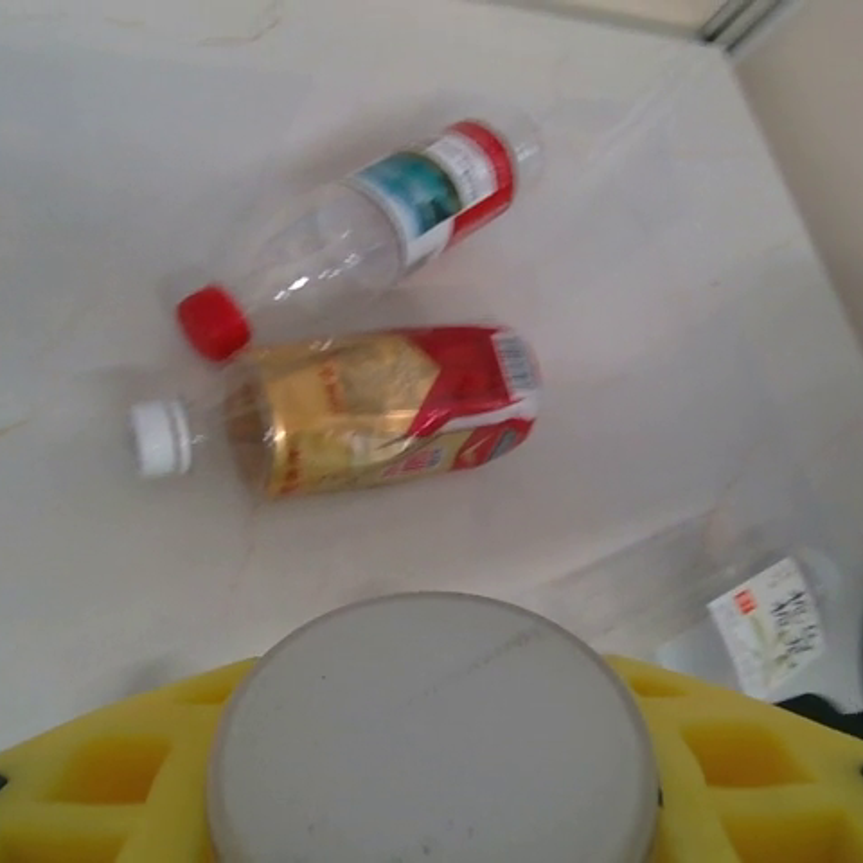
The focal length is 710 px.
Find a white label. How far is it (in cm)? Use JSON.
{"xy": [768, 621], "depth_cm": 37.5}
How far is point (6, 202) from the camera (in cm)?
31.8
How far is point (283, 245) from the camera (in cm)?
32.4
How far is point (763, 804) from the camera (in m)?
0.058
